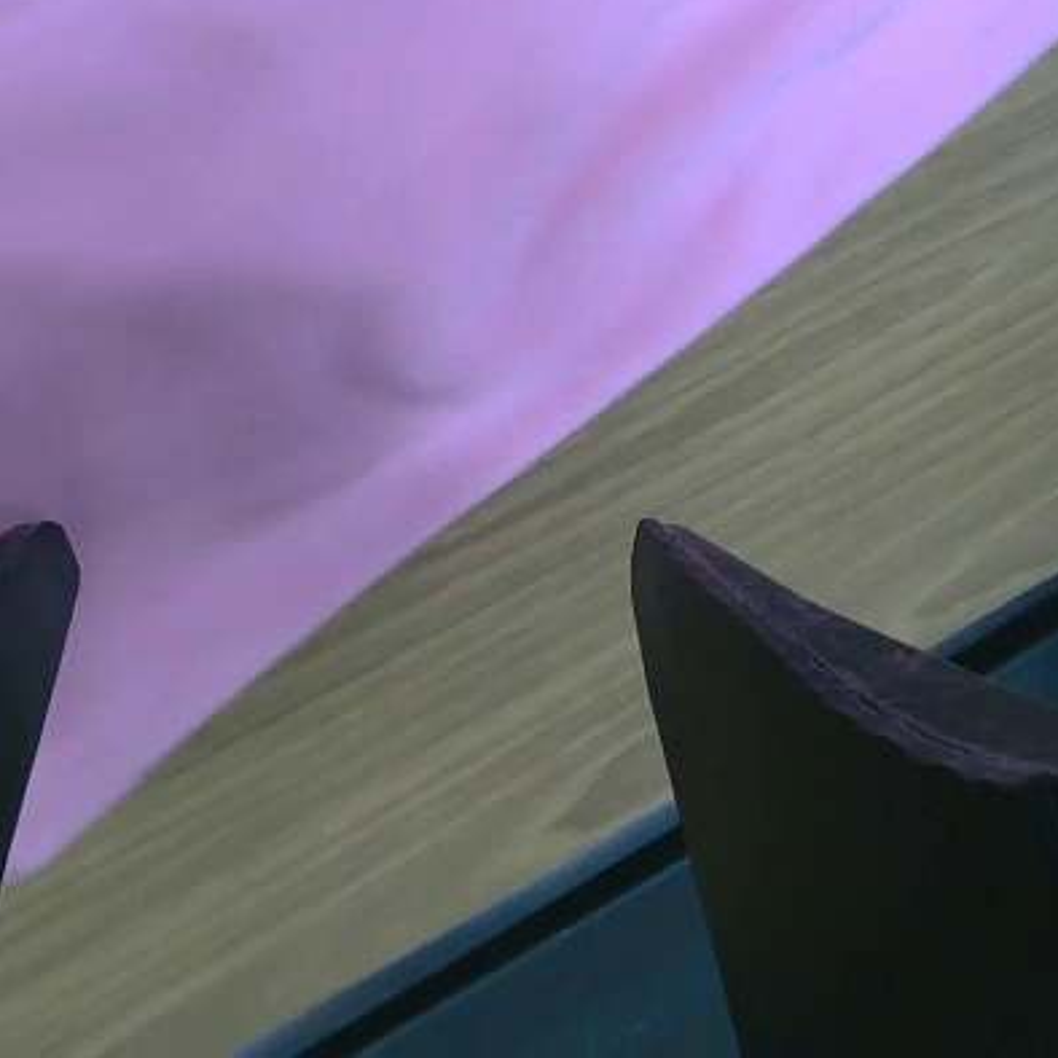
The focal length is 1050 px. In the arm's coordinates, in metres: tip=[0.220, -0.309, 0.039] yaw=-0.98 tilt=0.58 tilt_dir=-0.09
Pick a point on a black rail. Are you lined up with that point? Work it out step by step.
Black rail: at (653, 927)
Going straight down, the gripper lands at: (294, 465)
Gap right in the picture ≈ 0.098 m
Gap up in the picture ≈ -0.168 m
Picture right, in the arm's axes = (cos(yaw), sin(yaw)) = (cos(-0.98), sin(-0.98)) = (0.557, -0.830)
Picture up, in the arm's axes = (-sin(yaw), cos(yaw)) = (0.830, 0.557)
Move = gap right * picture right + gap up * picture up = 0.098 * (0.557, -0.830) + (-0.168) * (0.830, 0.557) = (-0.085, -0.175) m
New position = tip + move = (0.220, -0.309) + (-0.085, -0.175) = (0.135, -0.484) m
Distance to move = sqrt((-0.085)^2 + (-0.175)^2) = 0.195 m
Lined up (within 0.02 m)? 0.195 >= 0.02, so no
